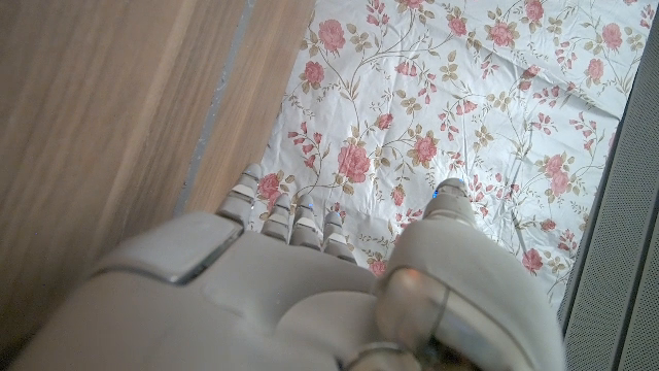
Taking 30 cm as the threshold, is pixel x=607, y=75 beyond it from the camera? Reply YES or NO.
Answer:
YES
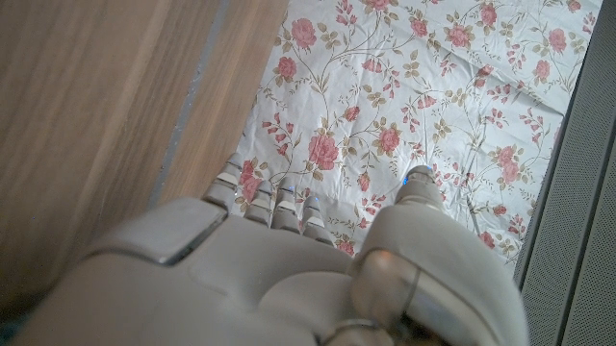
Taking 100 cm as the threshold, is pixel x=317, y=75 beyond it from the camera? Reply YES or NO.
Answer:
NO
